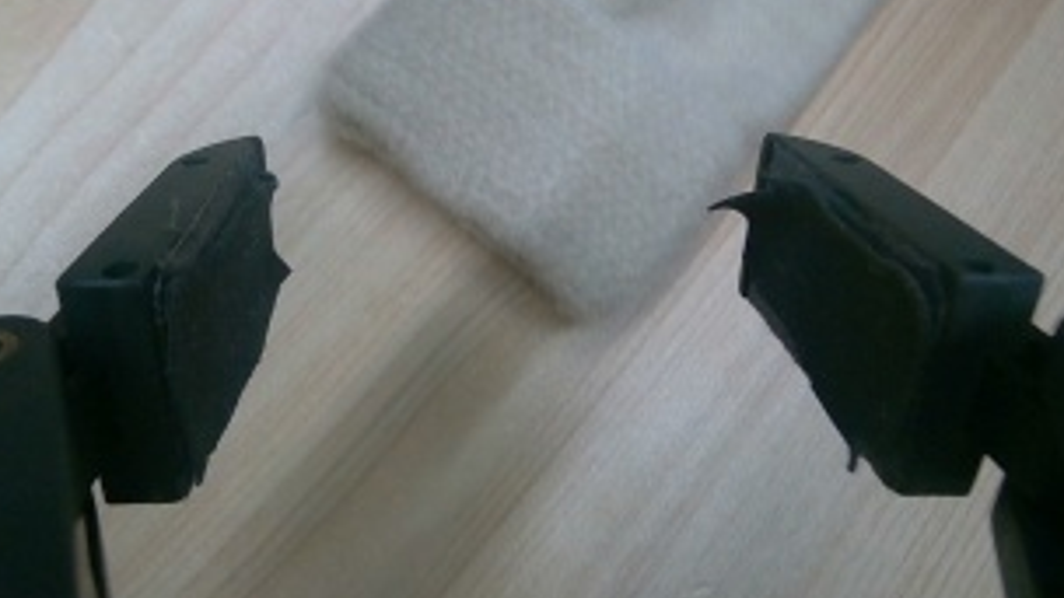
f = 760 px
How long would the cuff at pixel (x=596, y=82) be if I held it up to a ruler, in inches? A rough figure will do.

3 in

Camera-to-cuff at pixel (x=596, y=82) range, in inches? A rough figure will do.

6 in

